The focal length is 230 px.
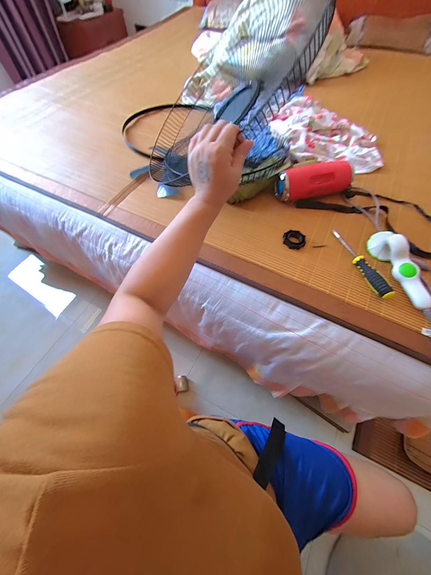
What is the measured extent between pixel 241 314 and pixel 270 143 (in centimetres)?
52.8

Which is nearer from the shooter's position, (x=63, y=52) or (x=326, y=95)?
(x=326, y=95)

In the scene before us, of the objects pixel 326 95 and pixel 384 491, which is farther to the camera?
pixel 326 95

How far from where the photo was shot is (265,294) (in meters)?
0.50

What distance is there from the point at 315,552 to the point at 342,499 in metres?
0.46

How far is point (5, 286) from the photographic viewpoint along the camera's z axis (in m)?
1.17

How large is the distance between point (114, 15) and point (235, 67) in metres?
1.61

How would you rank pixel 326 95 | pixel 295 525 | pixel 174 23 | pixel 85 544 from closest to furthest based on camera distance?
pixel 85 544 < pixel 295 525 < pixel 326 95 < pixel 174 23

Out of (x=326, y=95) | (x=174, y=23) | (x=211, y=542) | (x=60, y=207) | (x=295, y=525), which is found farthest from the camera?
(x=174, y=23)

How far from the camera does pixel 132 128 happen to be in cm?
82.2

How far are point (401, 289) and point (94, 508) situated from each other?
59.5 centimetres

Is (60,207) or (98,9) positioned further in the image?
(98,9)

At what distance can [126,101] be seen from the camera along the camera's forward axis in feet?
3.14

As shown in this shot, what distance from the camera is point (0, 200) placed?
0.71m

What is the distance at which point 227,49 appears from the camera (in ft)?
3.26

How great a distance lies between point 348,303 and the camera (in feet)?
1.55

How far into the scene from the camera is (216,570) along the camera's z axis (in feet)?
0.49

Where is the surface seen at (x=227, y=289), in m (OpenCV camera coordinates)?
(0.027, 0.004, 0.524)

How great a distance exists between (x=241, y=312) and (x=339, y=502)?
1.298 feet

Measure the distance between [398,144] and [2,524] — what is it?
1197mm

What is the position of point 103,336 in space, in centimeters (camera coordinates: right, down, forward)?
(-10.9, 4.8, 22.1)

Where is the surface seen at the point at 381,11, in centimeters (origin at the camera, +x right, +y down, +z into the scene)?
(96.1, -160.1, 130.8)

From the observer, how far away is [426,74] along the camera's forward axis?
1083mm
